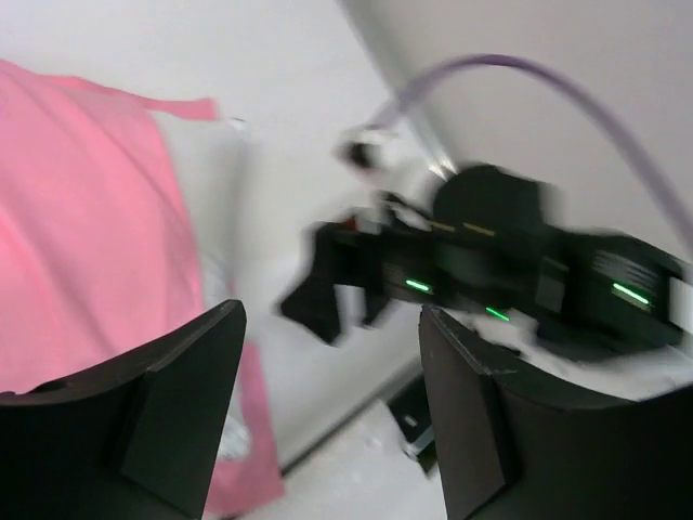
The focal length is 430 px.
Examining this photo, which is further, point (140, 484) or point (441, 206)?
point (441, 206)

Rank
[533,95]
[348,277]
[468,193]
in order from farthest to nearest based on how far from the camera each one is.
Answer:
[533,95]
[348,277]
[468,193]

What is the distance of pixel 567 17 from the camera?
544mm

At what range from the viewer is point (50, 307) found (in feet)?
1.351

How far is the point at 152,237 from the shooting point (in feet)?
1.548

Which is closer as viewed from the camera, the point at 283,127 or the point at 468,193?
the point at 468,193

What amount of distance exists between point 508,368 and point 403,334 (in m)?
0.523

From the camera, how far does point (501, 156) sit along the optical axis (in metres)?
0.711

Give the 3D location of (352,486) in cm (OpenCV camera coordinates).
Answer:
(0.7, 27.2, 51.7)

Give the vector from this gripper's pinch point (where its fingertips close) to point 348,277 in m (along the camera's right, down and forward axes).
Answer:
(0.007, -0.006, 0.175)

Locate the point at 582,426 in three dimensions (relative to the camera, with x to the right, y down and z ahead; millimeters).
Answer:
(26, 18, 46)

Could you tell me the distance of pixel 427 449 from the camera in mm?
574

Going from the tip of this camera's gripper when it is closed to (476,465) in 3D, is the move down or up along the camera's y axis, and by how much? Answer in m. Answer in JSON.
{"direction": "down", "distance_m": 0.023}

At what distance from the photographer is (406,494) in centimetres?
54.7

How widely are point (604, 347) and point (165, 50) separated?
57.9cm

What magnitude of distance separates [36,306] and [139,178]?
16.8 centimetres

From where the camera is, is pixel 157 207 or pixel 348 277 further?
pixel 157 207

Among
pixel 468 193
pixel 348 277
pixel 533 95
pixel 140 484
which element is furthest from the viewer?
pixel 533 95

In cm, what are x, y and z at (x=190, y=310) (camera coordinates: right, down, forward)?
(-17.6, 5.2, 47.7)

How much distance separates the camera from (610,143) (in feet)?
1.879

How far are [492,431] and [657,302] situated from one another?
0.716 ft

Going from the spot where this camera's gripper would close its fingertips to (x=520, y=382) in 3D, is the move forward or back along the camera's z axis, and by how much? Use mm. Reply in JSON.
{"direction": "back", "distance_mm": 70}

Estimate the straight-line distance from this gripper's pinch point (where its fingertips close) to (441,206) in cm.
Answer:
12.2

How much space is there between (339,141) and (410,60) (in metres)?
0.257

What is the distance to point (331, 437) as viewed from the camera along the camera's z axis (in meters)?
0.524

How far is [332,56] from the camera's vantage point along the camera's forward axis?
0.660m

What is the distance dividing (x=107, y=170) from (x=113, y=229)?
6.7cm
